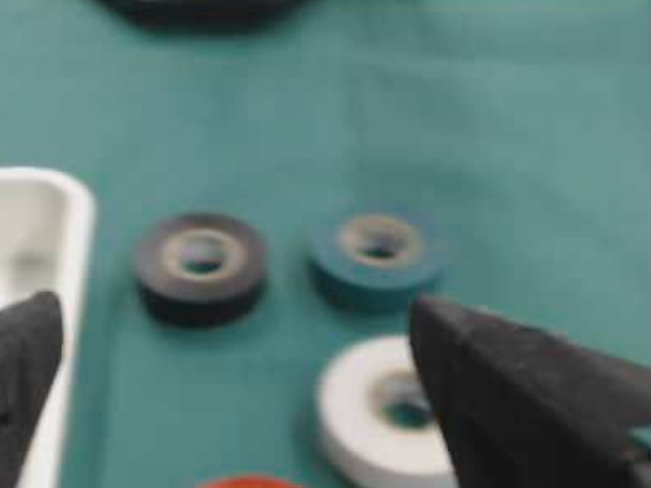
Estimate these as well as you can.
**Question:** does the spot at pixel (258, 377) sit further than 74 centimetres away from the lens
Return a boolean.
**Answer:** false

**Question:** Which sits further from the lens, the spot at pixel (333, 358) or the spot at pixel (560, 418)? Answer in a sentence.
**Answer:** The spot at pixel (333, 358) is further away.

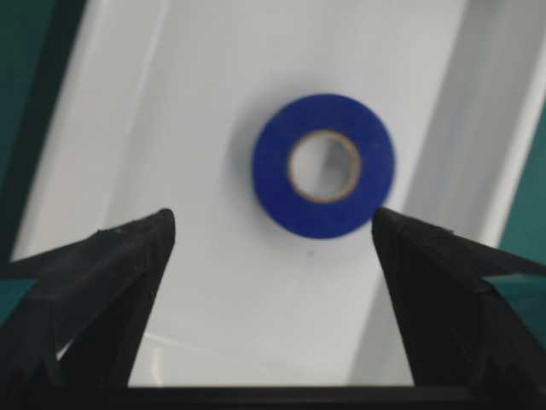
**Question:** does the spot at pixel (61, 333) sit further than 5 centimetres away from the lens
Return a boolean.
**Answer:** true

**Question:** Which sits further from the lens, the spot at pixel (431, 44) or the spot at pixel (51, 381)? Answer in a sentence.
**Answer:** The spot at pixel (431, 44) is further away.

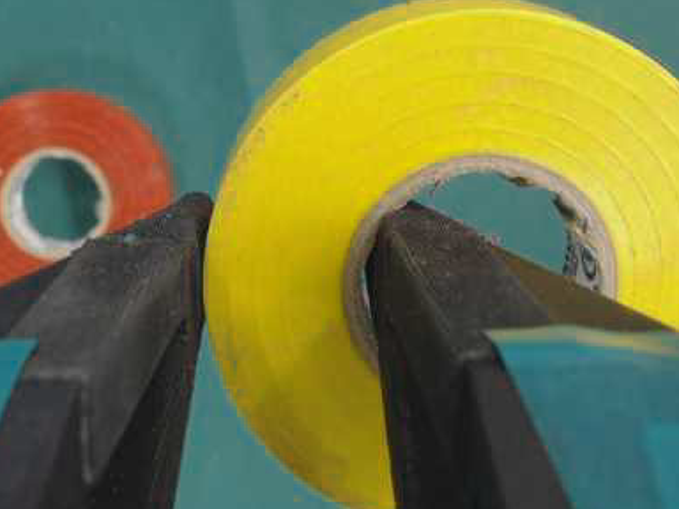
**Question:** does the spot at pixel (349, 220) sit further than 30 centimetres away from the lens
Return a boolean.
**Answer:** false

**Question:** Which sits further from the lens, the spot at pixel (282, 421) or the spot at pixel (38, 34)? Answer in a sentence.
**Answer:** The spot at pixel (38, 34) is further away.

